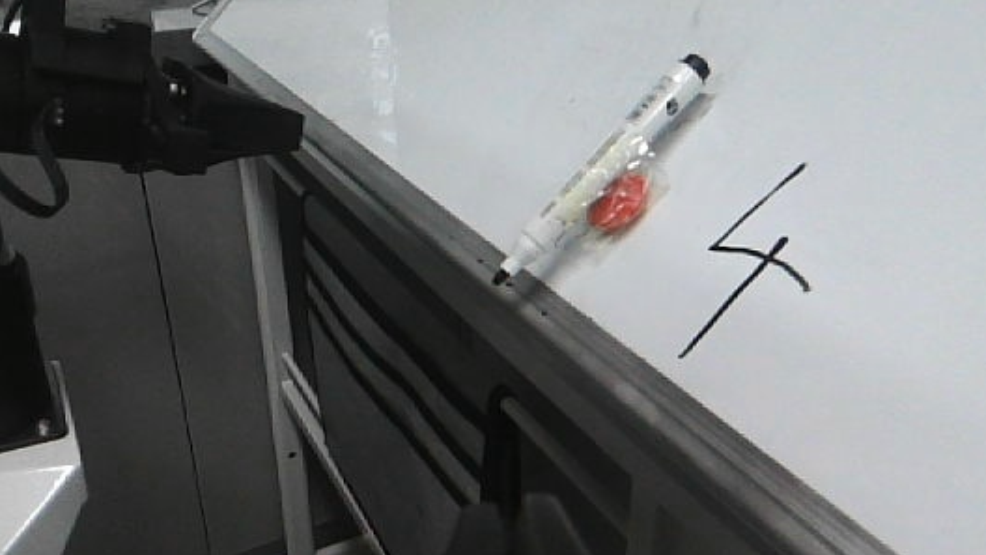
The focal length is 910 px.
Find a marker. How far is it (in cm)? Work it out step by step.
Location: (678, 86)
Edges: (507, 280), (705, 61)
Apparent size = √((705 - 507)² + (280 - 61)²) = 295 px
Real size ≈ 12.6 cm
Distance from the camera = focal length × real size / apparent size = 910 × 12.6 / 295 = 38.9 cm
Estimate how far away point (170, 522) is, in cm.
124.8
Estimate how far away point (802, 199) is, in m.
0.339
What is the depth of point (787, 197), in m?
0.344
